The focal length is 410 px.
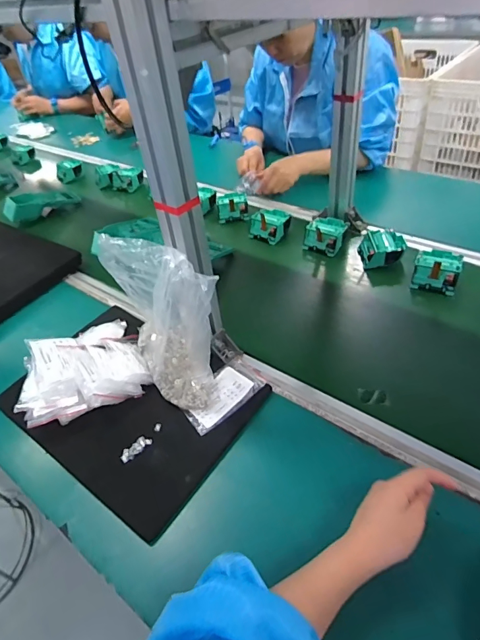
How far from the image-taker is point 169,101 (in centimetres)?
41.5

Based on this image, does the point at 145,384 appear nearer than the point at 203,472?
No

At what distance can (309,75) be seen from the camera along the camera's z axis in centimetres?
100.5

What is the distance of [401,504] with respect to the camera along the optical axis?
388mm

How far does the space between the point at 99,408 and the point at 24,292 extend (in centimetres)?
36.3

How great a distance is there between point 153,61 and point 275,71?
83.2 cm

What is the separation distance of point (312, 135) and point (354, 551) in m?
0.972

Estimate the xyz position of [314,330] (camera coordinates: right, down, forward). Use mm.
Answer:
(132, 19, 727)

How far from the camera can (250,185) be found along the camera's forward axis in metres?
1.041

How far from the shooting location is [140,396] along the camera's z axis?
0.591 metres

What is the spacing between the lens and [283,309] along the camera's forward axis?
77.4cm

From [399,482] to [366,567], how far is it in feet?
0.270

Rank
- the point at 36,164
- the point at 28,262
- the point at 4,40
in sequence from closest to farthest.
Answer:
the point at 28,262 < the point at 36,164 < the point at 4,40

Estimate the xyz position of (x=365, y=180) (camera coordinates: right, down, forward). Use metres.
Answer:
(0.332, -0.368, 1.077)

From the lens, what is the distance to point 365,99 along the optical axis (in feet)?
3.186

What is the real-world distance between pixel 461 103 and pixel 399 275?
3.245ft

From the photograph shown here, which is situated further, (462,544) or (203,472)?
(203,472)

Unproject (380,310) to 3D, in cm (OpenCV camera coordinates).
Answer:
(24.9, -1.7, 72.3)

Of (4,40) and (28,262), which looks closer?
(28,262)

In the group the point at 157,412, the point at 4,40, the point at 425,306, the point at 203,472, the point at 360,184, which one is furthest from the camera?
the point at 4,40

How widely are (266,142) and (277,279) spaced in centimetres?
63.2

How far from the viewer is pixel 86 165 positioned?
1.254 m

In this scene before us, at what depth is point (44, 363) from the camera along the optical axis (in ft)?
1.864
